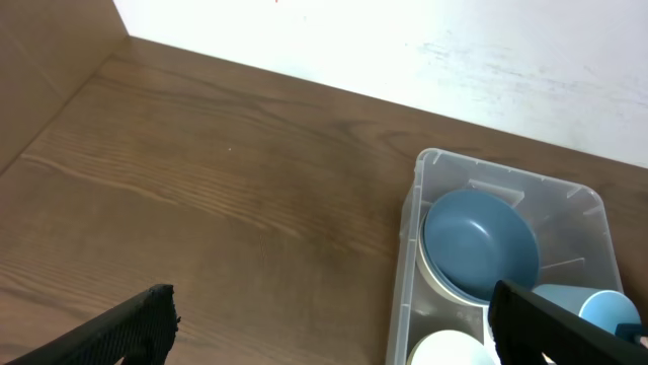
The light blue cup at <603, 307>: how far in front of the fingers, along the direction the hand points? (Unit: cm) 17.1 cm from the fingertips.
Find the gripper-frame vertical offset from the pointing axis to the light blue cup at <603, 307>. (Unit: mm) Go 187 mm down.
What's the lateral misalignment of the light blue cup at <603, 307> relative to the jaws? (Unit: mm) My estimate is 283 mm to the right.
